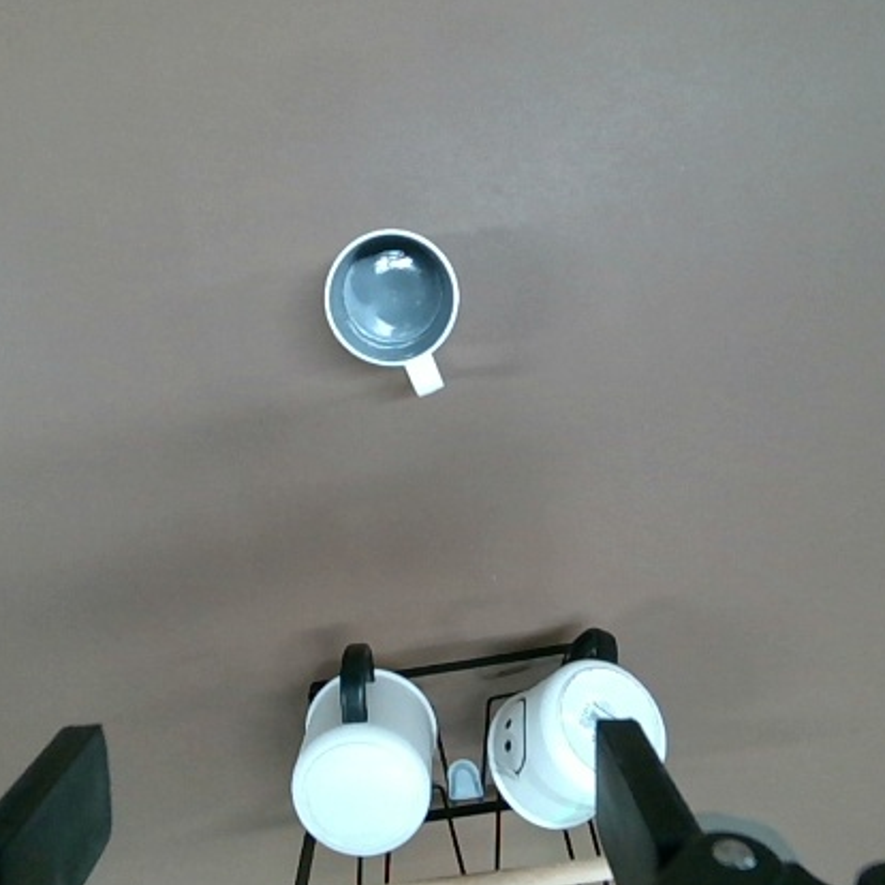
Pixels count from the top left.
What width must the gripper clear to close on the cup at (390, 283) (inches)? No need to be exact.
about 3 inches
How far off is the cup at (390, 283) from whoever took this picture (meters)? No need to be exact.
about 0.57 meters
